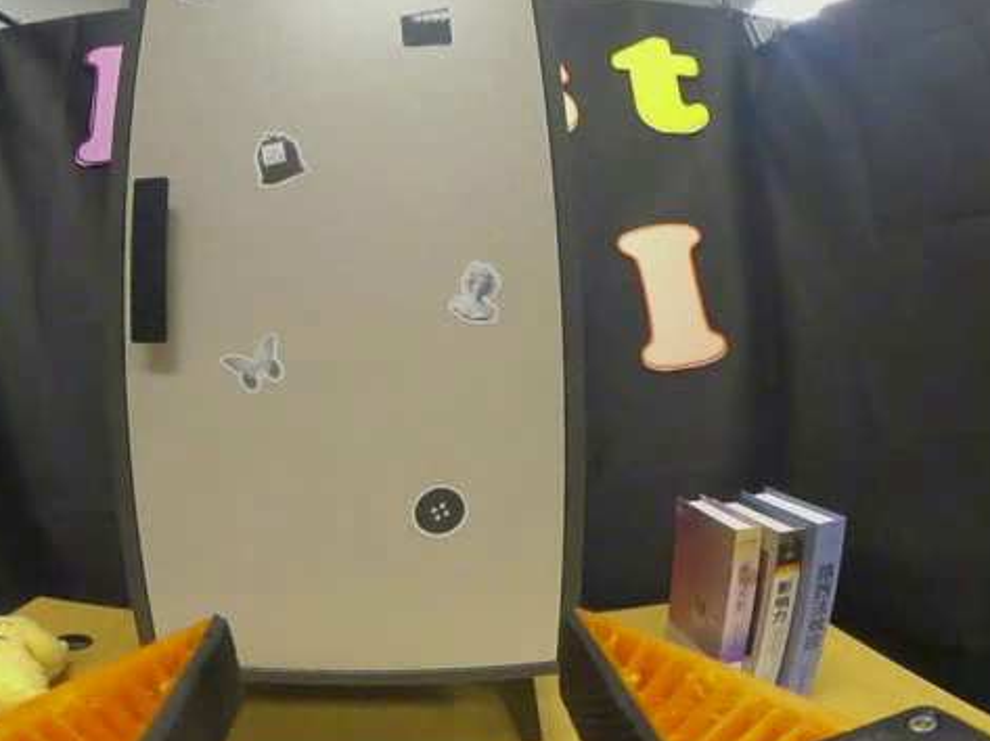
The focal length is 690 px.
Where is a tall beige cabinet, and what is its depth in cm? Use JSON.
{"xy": [346, 289], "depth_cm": 50.9}
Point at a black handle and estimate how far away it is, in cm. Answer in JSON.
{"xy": [149, 260], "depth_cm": 49.4}
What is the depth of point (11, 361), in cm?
113.9
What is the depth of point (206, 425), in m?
0.506
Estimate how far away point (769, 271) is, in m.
1.174
